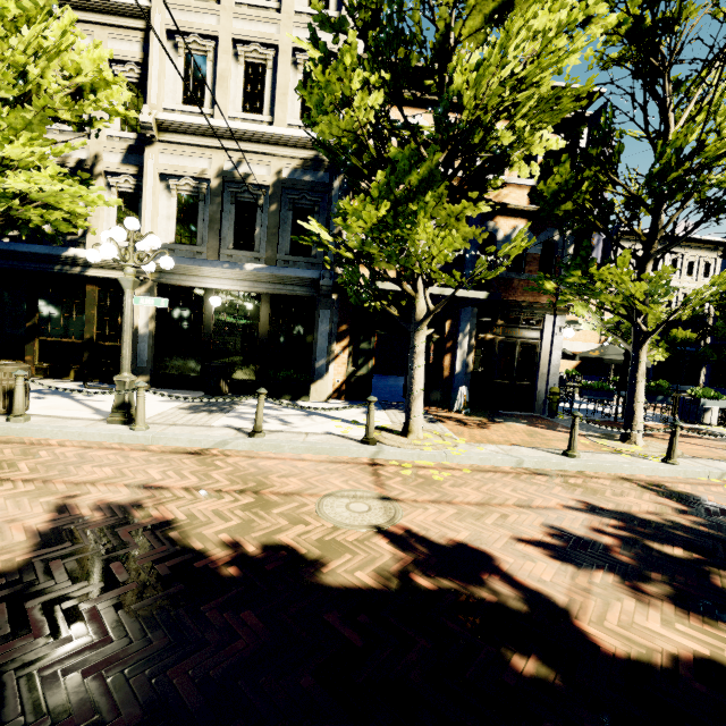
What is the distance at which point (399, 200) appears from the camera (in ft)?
20.5

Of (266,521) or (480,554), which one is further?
(266,521)

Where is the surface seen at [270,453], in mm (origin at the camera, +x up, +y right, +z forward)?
(-1515, -1553, 6098)

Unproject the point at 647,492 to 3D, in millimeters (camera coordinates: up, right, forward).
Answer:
(-2050, 4486, 5730)

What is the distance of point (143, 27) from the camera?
9859 millimetres

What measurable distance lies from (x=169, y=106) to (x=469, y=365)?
36.9 ft

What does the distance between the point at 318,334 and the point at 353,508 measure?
22.5ft

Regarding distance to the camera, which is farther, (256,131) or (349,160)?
(256,131)

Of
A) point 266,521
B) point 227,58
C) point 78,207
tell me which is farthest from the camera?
point 227,58

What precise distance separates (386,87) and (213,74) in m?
6.44

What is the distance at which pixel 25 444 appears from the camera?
5.55m

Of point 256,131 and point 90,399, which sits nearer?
point 90,399

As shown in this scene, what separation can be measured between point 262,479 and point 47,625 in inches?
107

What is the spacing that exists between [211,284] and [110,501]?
288 inches

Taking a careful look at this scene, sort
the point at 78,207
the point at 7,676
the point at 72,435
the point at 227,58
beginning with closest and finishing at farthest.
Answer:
the point at 7,676 → the point at 72,435 → the point at 78,207 → the point at 227,58

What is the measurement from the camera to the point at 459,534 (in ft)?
12.9

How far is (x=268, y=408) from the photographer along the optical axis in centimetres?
893

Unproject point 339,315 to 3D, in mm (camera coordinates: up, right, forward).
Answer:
(1418, -701, 10938)

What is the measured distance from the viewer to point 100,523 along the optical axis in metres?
3.57

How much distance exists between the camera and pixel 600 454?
729 cm

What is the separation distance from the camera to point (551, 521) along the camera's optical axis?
4461 millimetres

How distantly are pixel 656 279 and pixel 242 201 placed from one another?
25.0 metres

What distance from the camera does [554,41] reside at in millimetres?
4988
